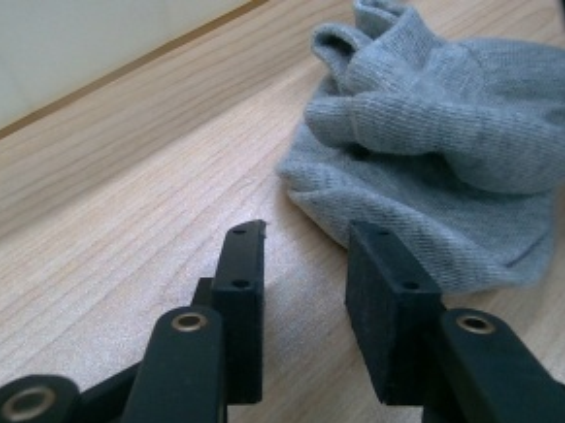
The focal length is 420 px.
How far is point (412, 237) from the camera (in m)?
0.093
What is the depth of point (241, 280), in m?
0.071
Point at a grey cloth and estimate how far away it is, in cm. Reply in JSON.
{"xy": [453, 127], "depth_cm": 9.0}
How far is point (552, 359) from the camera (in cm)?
10.1
